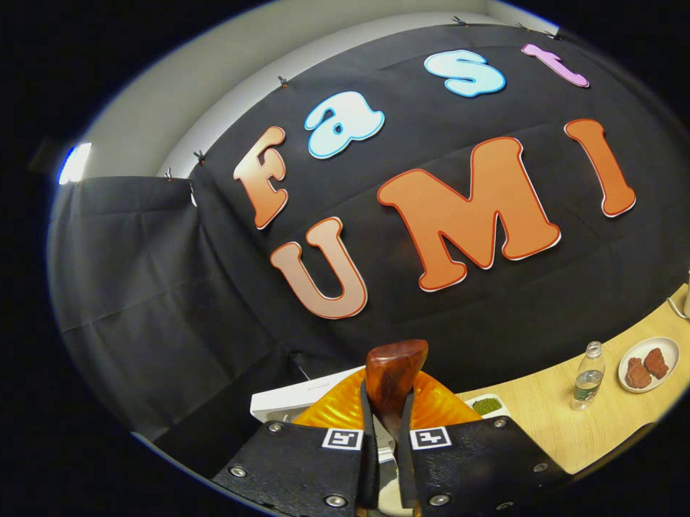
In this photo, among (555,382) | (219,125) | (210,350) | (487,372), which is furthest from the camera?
(219,125)

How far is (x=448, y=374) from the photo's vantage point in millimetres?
542

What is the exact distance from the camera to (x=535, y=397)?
0.313 m

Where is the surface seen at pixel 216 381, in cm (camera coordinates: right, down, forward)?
(-41.2, 40.9, 52.3)

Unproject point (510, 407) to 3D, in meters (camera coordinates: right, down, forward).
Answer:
(0.384, 0.422, 0.336)

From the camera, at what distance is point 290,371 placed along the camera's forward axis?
0.758 metres

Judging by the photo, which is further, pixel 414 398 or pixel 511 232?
pixel 511 232

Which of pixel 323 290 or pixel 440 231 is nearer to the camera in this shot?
pixel 440 231

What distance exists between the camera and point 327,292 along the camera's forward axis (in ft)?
2.167

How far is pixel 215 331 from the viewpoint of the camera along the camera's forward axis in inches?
25.48

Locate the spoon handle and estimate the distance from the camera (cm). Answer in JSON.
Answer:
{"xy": [392, 373], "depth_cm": 8.4}

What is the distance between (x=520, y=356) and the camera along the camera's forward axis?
0.431 m

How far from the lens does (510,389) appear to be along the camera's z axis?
0.402 m

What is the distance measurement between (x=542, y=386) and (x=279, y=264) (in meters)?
0.874

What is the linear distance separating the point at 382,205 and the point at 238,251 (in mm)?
591

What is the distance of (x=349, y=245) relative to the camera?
1.899 feet

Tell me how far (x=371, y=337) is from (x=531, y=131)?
764mm

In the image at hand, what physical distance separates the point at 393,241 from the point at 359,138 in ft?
1.031
